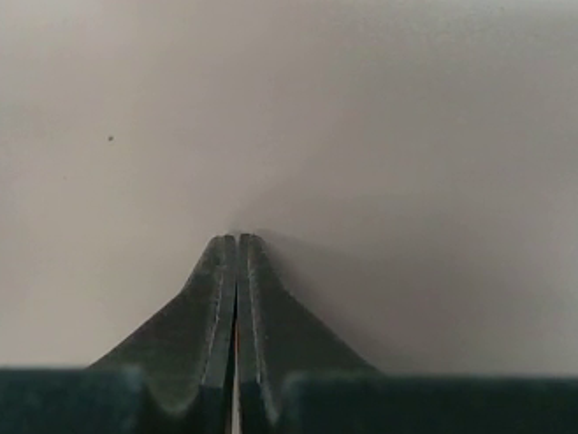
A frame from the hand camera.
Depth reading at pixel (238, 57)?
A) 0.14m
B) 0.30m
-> A)
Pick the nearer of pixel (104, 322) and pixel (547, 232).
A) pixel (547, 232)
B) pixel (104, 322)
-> A)
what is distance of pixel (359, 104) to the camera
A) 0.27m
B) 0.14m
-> B)
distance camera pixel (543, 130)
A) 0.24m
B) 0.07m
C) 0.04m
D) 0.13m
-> D)
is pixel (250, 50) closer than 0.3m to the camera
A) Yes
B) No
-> A)
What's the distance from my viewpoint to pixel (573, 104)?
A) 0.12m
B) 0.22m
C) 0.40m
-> A)
